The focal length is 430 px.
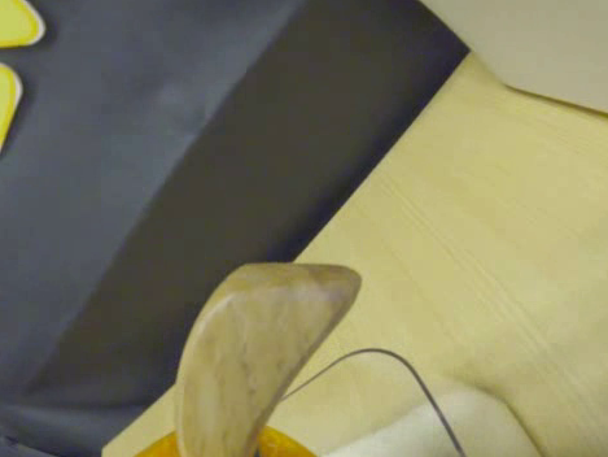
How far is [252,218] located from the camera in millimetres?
456

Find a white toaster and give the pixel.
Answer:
(576, 7)

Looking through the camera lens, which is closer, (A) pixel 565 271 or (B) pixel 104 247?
(A) pixel 565 271

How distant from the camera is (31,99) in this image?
32.0cm

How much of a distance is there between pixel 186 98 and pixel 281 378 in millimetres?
326

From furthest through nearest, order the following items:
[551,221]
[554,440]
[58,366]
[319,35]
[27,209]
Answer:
[58,366]
[27,209]
[319,35]
[551,221]
[554,440]

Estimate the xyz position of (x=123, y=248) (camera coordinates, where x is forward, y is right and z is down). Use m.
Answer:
(0.438, -0.196, 0.022)

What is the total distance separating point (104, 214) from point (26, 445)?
0.799 meters

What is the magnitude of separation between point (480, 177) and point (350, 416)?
9.38 inches

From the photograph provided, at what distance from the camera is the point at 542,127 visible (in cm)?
29.8

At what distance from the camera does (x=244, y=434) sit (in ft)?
0.280

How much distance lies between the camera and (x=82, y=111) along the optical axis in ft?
1.110

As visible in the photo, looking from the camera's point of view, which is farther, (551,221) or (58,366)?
(58,366)

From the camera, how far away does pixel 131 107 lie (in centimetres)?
34.5

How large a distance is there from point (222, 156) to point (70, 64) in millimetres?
173

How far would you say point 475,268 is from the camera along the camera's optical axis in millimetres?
294

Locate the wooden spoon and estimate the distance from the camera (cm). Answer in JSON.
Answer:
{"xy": [245, 371], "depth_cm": 8.6}

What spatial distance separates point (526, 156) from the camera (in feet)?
0.984

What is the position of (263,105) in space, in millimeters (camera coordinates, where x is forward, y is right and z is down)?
(372, -32, -126)
